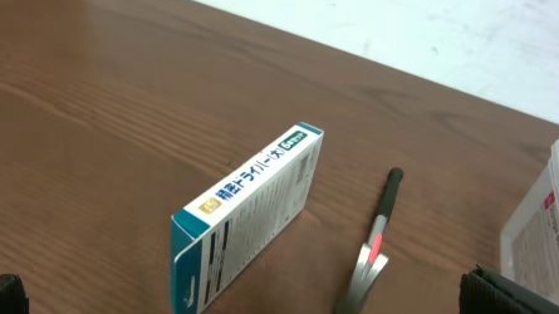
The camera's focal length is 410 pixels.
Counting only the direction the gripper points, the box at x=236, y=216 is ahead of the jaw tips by 12 cm.
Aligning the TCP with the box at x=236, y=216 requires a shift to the left.
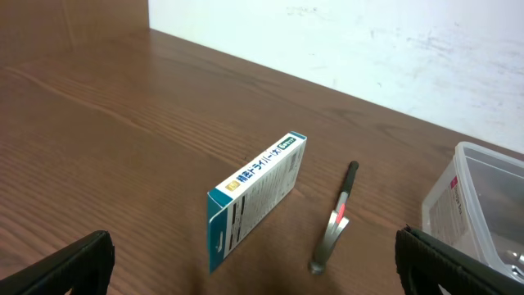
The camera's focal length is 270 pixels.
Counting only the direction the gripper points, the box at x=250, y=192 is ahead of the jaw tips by 12 cm.
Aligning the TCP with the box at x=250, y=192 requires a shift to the left.
